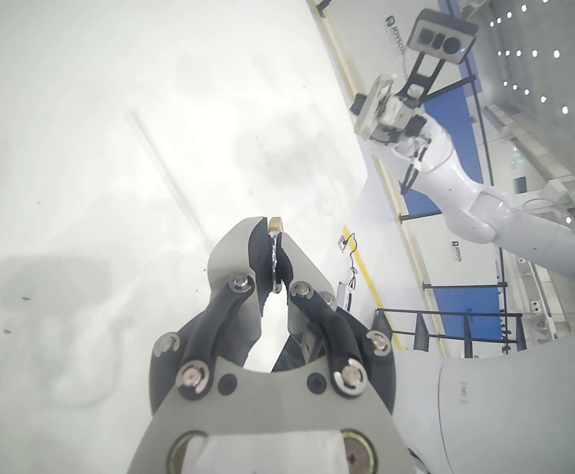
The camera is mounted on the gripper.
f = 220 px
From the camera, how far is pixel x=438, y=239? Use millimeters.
Roughly 3352 mm from the viewpoint.
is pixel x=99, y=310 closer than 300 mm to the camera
Yes
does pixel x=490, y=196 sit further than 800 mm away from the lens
No
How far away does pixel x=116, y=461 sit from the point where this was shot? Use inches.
It's 6.1 in away.
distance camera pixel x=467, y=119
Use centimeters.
Approximately 229.6 cm.
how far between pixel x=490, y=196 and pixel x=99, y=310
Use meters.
The distance is about 0.594 m.
